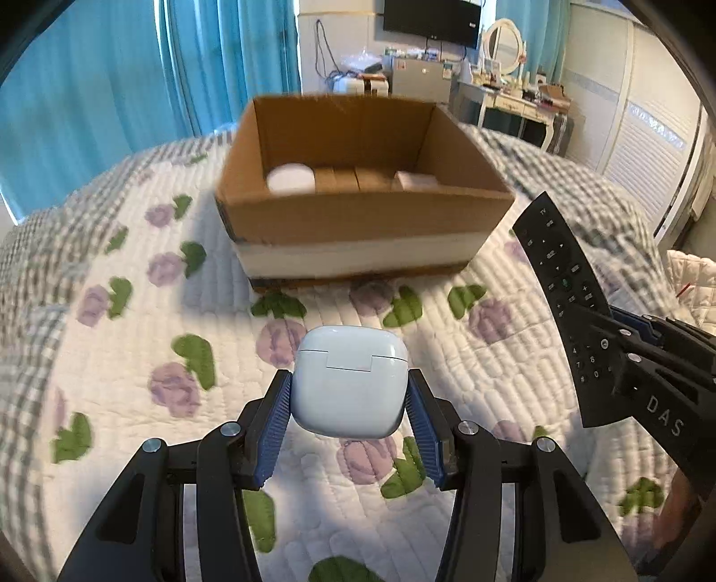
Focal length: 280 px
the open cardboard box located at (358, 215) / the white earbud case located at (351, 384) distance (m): 0.114
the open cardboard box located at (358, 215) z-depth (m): 0.171
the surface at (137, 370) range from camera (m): 0.163
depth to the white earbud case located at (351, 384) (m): 0.099
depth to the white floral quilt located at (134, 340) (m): 0.173
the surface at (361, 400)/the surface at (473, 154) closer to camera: surface at (361, 400)
